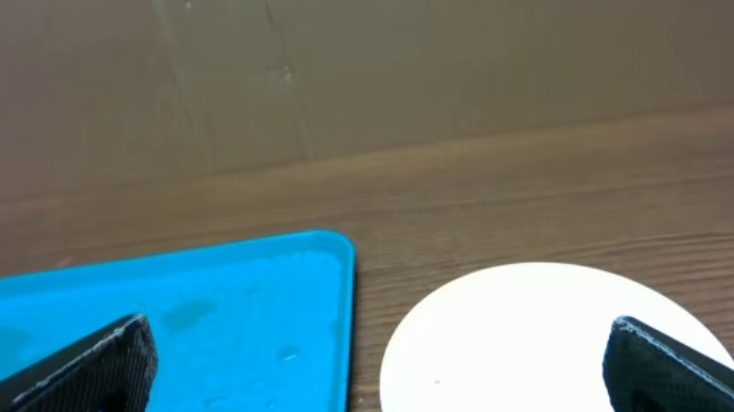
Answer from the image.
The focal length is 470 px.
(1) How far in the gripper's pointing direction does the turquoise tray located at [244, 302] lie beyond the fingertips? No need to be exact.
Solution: 237 mm.
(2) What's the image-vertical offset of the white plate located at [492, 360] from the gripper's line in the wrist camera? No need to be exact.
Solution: 159 mm down.
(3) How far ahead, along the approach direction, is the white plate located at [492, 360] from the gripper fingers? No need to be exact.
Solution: 145 mm.
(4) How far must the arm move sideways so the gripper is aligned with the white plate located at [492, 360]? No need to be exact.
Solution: 71 mm to the right.
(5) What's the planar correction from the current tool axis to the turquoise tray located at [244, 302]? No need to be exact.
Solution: 112 mm to the left, 193 mm down.
